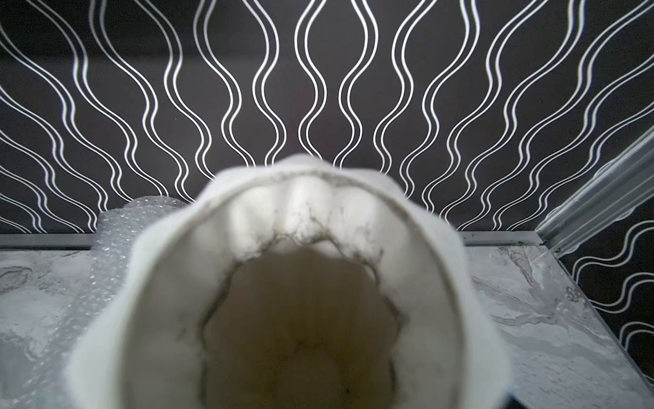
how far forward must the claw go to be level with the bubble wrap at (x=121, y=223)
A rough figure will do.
Approximately 0.15 meters
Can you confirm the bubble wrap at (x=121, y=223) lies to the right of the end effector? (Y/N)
N
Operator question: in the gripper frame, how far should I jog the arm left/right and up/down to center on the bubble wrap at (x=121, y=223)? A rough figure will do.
Left: 0.22 meters, then down: 0.04 meters
